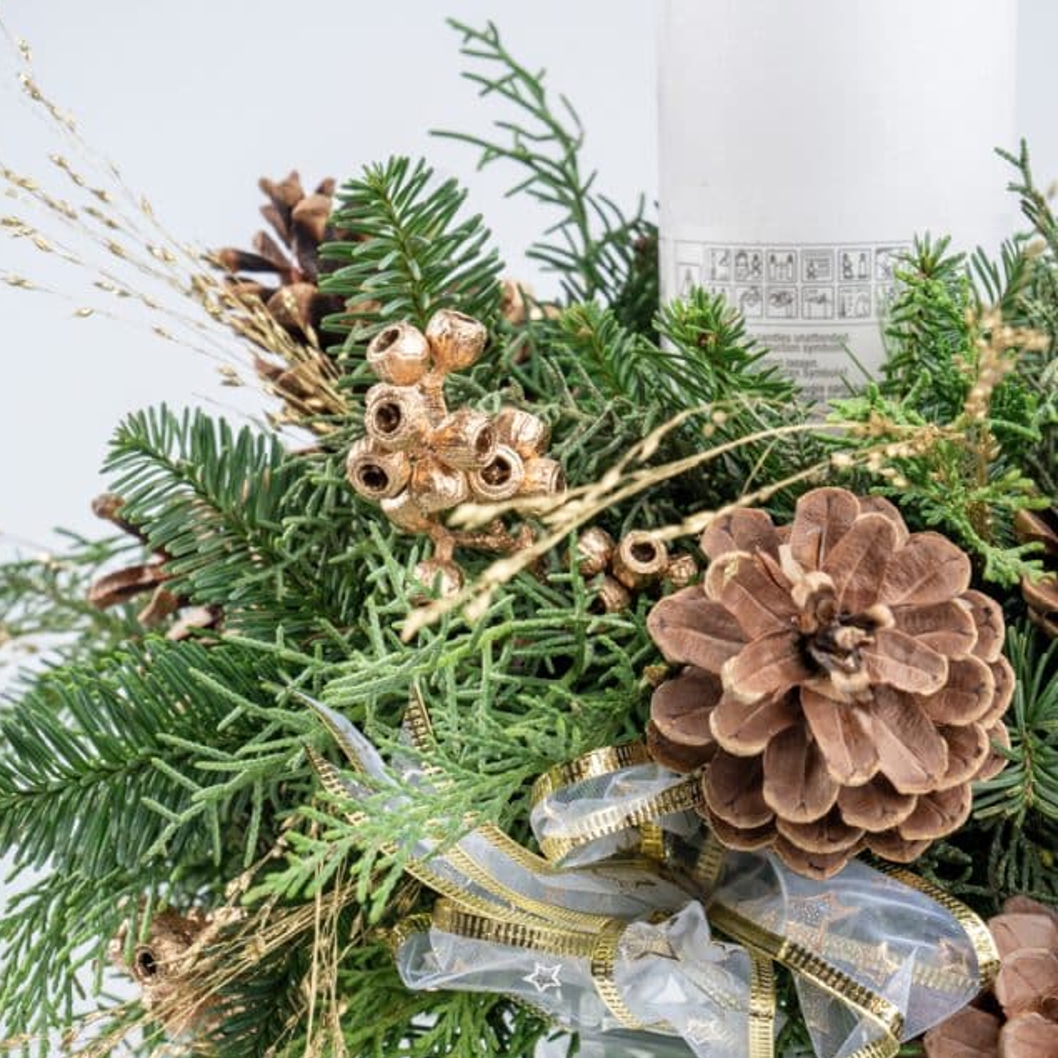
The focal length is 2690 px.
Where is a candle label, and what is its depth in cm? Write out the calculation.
Pixel: (798, 300)
Edges: (663, 250), (880, 330)
Span in the image = √((880 − 663)² + (330 − 250)²) = 231 px
Physical span ≈ 4.7 cm
Distance from the camera = focal length × physical span / span in the image = 2690 × 4.7 / 231 = 54.7 cm
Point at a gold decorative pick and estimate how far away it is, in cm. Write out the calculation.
Pixel: (442, 444)
Edges: (405, 324), (462, 583)
Span in the image = √((462 − 405)² + (583 − 324)²) = 265 px
Physical span ≈ 5.2 cm
Distance from the camera = focal length × physical span / span in the image = 2690 × 5.2 / 265 = 52.8 cm
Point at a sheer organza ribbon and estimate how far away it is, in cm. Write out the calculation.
Pixel: (662, 917)
Edges: (322, 782), (967, 1002)
Span in the image = √((967 − 322)² + (1002 − 782)²) = 681 px
Physical span ≈ 13.2 cm
Distance from the camera = focal length × physical span / span in the image = 2690 × 13.2 / 681 = 52.1 cm
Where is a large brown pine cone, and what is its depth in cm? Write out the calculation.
Pixel: (830, 683)
Edges: (800, 500), (867, 847)
Span in the image = √((867 − 800)² + (847 − 500)²) = 353 px
Physical span ≈ 6.3 cm
Distance from the camera = focal length × physical span / span in the image = 2690 × 6.3 / 353 = 48.0 cm
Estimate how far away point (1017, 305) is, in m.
0.55
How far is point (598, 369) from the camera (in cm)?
54.8
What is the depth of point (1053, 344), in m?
0.55
